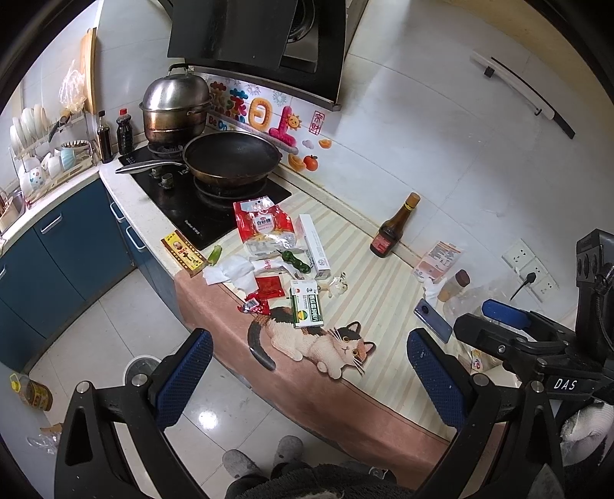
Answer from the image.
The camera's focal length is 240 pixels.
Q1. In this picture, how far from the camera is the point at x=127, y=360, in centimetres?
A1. 89.6cm

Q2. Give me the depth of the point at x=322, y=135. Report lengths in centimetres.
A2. 69.2cm

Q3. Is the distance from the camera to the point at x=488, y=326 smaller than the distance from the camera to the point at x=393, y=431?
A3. Yes

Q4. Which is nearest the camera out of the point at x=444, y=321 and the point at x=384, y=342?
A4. The point at x=384, y=342

